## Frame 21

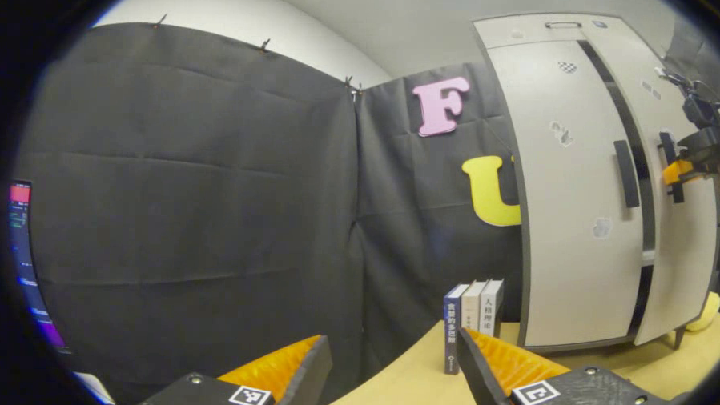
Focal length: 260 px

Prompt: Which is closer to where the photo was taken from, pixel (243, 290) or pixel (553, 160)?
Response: pixel (553, 160)

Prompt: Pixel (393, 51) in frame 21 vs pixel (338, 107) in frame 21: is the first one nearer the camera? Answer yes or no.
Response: no

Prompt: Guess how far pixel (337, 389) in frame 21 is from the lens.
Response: ~93.8 cm

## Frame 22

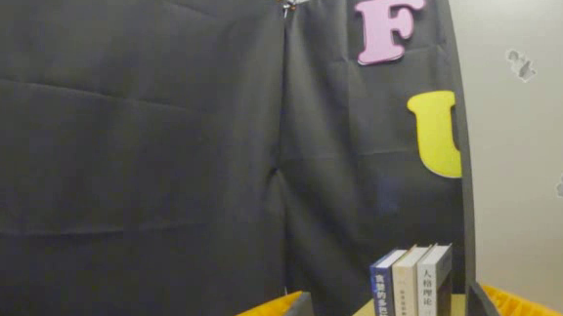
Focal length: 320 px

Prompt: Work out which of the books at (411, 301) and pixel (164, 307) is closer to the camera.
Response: the books at (411, 301)

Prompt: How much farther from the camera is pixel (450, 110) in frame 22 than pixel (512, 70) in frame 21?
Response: 48.2 cm

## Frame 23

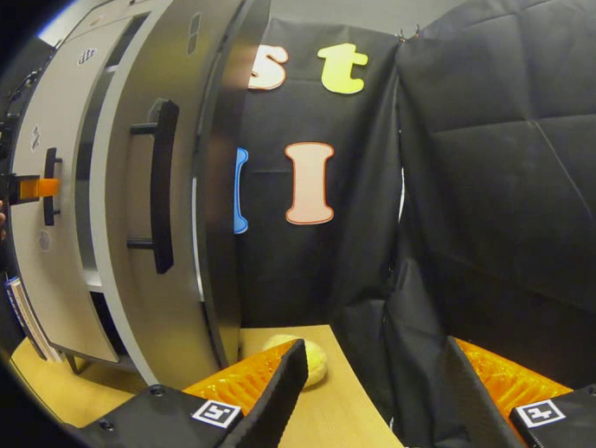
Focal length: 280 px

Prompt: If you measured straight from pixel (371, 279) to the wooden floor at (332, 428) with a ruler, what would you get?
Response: ~66.1 cm

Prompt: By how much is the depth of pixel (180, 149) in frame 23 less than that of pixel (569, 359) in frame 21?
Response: 5.1 cm

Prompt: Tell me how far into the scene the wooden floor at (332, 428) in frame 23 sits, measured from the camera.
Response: ~42.8 cm

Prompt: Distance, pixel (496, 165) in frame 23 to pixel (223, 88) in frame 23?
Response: ~55.8 cm

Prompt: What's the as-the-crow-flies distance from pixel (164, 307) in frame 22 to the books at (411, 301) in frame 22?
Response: ~71.4 cm

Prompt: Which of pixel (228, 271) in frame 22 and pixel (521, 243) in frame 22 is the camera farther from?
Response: pixel (228, 271) in frame 22

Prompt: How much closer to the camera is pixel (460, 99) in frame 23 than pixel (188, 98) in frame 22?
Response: 42.6 cm

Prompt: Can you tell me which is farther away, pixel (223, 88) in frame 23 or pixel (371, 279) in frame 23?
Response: pixel (371, 279) in frame 23

